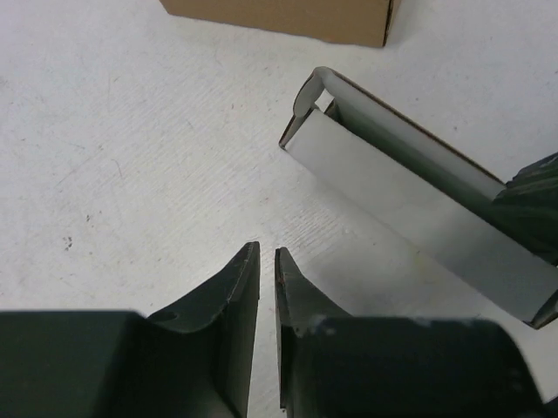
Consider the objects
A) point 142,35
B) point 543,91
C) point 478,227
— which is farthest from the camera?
point 142,35

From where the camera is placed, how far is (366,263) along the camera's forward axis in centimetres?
22.0

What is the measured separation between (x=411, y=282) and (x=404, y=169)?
9.8 centimetres

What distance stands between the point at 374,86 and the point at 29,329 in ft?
0.798

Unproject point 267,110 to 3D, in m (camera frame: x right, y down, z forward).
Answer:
(-0.007, -0.075, 0.250)

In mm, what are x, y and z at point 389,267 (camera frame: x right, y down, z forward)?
(71, 35, 217)

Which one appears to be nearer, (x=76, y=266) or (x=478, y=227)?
(x=478, y=227)

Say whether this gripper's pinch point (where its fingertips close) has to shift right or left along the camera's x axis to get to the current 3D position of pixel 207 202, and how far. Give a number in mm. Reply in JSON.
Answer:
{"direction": "left", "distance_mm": 46}

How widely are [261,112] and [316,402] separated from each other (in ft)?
0.788

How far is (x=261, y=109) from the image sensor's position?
25.1cm

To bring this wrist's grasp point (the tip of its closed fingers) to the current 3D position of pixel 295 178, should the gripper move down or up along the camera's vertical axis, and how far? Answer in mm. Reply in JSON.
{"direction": "up", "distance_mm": 41}

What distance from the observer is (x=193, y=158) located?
258 mm

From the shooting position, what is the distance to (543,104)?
21.0 cm

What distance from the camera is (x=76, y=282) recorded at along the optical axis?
0.869 feet

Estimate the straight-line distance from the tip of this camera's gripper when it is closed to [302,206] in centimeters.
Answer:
9.1

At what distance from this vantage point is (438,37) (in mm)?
230

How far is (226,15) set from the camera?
10.14 inches

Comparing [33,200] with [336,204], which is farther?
[33,200]

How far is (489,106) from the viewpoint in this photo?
0.217m

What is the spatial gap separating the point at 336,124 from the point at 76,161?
0.233 meters

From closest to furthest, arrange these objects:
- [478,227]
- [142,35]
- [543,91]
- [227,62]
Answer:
[478,227]
[543,91]
[227,62]
[142,35]

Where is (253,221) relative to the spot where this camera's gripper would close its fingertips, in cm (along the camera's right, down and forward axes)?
(-1.2, -1.1, 9.1)

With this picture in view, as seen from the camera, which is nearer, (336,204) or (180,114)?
(336,204)

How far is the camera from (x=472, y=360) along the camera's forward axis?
3.1cm

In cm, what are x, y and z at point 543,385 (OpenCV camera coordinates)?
(14.9, 9.7, 19.0)

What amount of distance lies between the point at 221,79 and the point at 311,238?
0.140m

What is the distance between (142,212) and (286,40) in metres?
0.169
